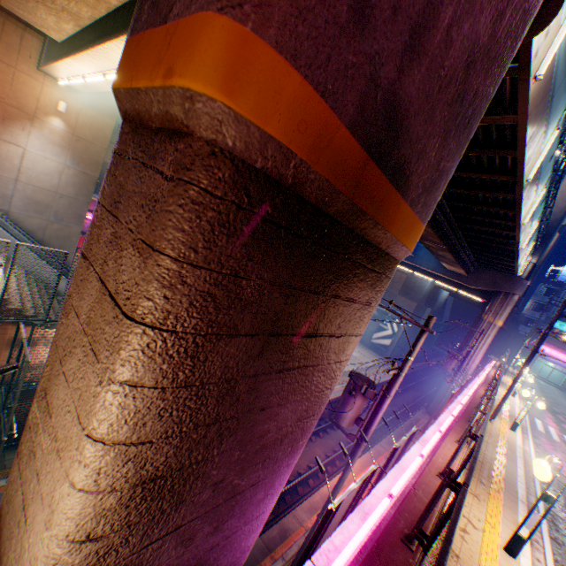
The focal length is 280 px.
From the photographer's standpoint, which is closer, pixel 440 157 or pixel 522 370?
pixel 440 157

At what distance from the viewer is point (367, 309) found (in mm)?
3365

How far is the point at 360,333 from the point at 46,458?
3.15m

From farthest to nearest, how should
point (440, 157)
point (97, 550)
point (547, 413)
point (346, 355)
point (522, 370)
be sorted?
point (547, 413)
point (522, 370)
point (346, 355)
point (440, 157)
point (97, 550)

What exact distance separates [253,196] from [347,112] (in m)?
0.79

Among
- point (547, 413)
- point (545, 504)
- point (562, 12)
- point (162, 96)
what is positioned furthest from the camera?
point (547, 413)

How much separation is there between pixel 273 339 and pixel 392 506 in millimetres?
6200

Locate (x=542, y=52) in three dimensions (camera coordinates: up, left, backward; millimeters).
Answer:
(4703, -5299, -5777)

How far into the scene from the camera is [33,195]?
13844mm

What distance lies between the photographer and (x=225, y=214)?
1533mm

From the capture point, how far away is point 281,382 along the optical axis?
268 cm

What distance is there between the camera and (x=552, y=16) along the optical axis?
10.9 feet

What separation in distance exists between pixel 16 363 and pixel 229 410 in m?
4.59

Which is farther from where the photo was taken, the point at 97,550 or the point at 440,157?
the point at 440,157

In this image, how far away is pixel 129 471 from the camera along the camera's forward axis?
1.84 metres

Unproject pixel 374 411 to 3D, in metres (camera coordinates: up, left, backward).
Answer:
(-4.09, -2.91, -9.00)

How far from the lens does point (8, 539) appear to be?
2.35m

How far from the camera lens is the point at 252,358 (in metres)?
2.20

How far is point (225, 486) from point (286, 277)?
7.43ft

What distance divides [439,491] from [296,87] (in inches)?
203

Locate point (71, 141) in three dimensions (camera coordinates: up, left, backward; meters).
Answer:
(7.00, 10.45, -13.96)

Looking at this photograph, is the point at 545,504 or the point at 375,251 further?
the point at 545,504

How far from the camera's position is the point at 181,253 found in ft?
4.95
